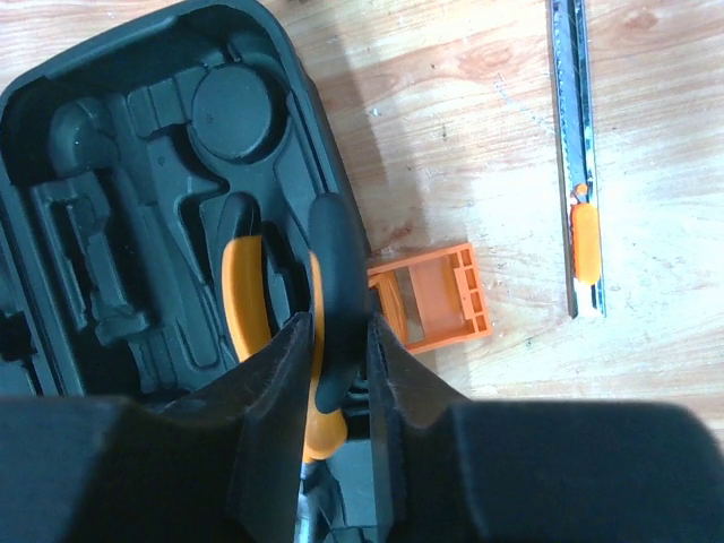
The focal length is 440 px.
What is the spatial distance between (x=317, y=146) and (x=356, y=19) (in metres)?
0.060

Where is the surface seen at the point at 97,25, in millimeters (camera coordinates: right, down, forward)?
(-119, -111, 199)

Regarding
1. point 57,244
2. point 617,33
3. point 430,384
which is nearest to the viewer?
point 430,384

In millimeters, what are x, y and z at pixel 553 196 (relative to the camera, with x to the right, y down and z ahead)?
(71, -26, 160)

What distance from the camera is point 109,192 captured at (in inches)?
7.61

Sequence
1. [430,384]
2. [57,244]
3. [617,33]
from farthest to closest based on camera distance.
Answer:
[57,244], [617,33], [430,384]

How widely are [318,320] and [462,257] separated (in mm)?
66

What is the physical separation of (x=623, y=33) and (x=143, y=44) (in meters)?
0.170

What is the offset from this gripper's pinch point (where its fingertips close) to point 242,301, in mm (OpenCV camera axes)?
(-35, -8, 8)

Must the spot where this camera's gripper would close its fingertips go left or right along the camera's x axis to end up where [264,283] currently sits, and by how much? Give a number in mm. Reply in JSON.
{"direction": "left", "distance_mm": 31}

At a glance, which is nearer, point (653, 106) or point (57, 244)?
point (653, 106)

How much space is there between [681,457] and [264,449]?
0.063 meters

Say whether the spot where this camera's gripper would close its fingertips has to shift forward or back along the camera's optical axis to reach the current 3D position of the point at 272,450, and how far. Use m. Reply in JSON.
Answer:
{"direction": "back", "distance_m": 0.066}

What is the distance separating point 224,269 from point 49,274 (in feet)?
0.310

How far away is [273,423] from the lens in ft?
0.276

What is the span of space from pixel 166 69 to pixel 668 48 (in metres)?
0.185

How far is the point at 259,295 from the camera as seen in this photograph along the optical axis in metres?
0.163

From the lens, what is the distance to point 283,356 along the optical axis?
0.344 ft

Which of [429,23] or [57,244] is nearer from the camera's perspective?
[429,23]

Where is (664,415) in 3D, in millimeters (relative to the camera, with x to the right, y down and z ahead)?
(23, 11, 33)

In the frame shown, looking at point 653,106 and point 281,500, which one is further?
point 653,106

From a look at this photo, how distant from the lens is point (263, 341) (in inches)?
6.48

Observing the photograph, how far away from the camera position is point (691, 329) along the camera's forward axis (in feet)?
0.509

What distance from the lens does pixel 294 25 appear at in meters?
0.175

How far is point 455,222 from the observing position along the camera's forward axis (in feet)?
0.562

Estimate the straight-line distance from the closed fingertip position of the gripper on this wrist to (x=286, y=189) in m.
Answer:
0.053

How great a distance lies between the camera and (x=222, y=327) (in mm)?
194
